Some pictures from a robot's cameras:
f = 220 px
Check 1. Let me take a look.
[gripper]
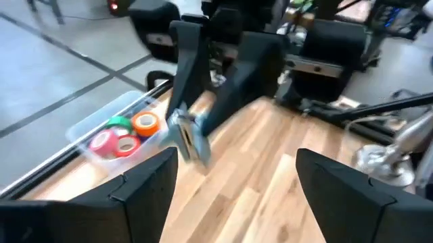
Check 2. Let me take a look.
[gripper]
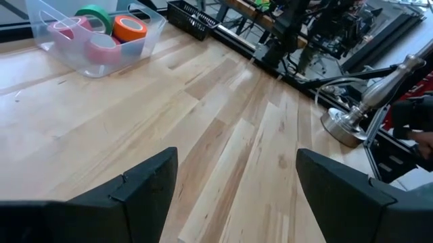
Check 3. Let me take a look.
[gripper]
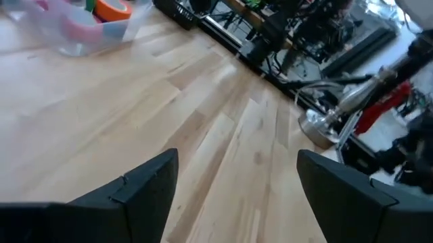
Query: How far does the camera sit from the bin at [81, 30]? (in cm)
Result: roughly 32.0 centimetres
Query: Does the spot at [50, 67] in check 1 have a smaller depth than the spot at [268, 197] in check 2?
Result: no
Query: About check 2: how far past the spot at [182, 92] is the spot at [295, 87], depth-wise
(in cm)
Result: roughly 32.0 centimetres
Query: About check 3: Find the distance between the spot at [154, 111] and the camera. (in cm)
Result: roughly 35.7 centimetres
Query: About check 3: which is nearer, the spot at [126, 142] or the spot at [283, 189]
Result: the spot at [126, 142]
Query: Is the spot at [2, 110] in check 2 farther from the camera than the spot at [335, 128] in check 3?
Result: no
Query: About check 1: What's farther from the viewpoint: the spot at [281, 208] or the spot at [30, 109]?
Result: the spot at [30, 109]
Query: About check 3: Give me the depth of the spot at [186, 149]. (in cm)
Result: roughly 34.0 centimetres
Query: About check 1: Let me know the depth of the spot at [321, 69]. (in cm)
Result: roughly 16.4 centimetres
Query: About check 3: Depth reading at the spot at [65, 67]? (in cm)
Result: roughly 31.4 centimetres
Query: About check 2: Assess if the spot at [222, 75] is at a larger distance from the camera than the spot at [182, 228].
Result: yes
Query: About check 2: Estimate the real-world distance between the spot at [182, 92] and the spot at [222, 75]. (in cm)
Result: roughly 17.4 centimetres
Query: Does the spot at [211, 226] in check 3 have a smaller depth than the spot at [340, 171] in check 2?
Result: no
